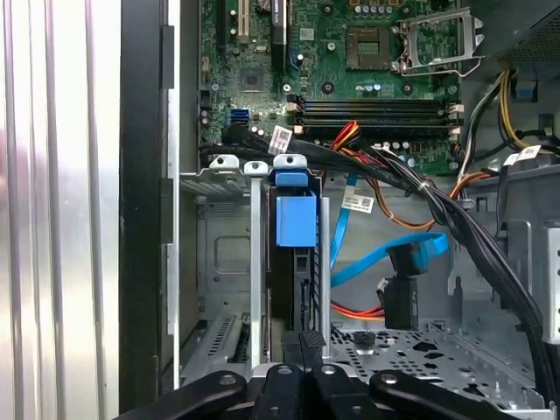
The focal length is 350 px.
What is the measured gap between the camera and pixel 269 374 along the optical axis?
0.112 metres

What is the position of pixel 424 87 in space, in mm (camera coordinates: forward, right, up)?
(327, 140, 120)

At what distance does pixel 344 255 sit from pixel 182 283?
15.7cm

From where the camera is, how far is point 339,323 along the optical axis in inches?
13.13

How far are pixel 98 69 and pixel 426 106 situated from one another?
318 mm

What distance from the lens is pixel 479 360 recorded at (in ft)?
0.810

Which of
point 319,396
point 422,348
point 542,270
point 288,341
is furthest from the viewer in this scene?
point 422,348

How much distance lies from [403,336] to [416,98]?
222 mm

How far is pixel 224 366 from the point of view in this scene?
0.208m

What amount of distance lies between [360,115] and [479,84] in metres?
0.128

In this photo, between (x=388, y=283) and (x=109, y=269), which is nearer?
(x=388, y=283)

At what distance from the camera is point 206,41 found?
0.324 metres

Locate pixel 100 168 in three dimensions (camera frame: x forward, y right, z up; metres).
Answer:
(0.338, -0.174, 0.045)

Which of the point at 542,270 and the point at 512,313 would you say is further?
the point at 512,313

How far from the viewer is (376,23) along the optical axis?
328 millimetres

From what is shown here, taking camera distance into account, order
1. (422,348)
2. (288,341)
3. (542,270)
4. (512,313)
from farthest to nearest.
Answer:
(422,348), (512,313), (542,270), (288,341)

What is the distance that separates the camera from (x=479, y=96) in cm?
33.5

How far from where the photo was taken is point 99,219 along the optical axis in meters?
0.338

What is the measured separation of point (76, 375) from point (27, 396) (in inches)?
2.00

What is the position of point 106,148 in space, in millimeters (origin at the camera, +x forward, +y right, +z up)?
(339, -168, 64)

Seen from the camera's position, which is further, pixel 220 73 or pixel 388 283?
pixel 220 73

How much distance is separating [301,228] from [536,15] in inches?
9.18

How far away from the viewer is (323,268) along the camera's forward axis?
191 millimetres
